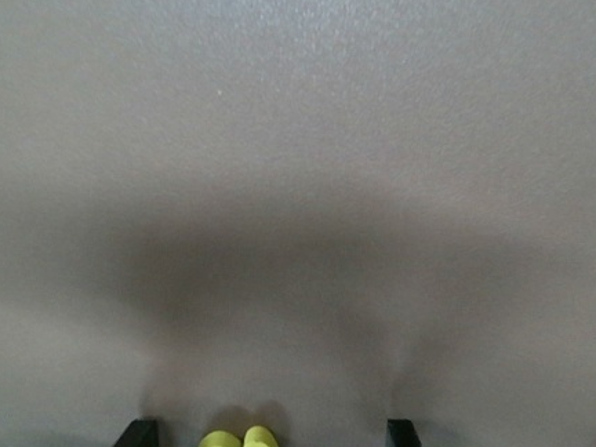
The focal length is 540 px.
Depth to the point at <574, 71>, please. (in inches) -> 5.2 in.
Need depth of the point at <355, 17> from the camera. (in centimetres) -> 12.9 cm.
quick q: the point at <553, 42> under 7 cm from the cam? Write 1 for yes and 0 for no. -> 0
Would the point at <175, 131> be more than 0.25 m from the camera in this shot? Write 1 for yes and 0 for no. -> 0
